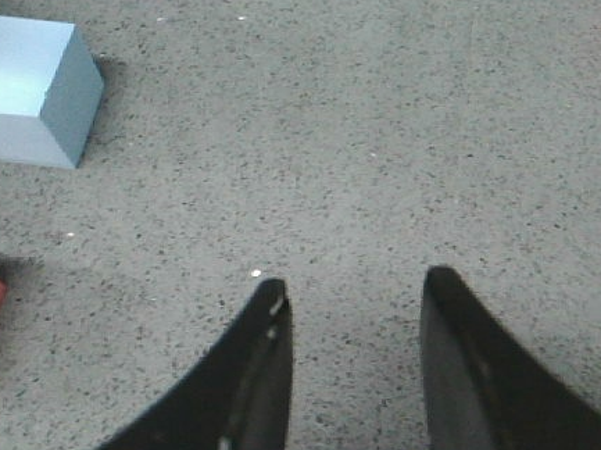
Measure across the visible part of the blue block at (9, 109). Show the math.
Real size ≈ 8.0 cm
Edges: (4, 159), (19, 19)
Size in pixels = sqrt((19 - 4)^2 + (159 - 19)^2) = 141 px
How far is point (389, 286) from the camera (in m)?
0.373
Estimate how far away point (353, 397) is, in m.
0.344
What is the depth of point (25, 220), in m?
0.379
